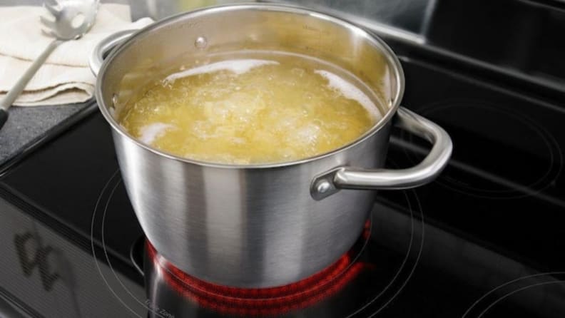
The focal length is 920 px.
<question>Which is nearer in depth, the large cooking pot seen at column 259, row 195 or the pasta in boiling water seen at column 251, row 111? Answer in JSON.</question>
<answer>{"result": "large cooking pot"}</answer>
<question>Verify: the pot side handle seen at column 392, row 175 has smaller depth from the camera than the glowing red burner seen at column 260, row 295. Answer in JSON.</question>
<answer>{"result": true}</answer>
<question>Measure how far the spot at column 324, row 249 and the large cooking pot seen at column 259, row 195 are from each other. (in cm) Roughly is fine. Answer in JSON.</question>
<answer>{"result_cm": 9}</answer>
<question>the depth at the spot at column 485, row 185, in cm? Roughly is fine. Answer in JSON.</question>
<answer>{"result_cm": 88}</answer>
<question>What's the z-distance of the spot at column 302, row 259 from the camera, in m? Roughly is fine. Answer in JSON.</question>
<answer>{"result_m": 0.73}</answer>
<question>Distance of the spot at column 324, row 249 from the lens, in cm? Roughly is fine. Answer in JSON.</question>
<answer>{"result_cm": 73}</answer>
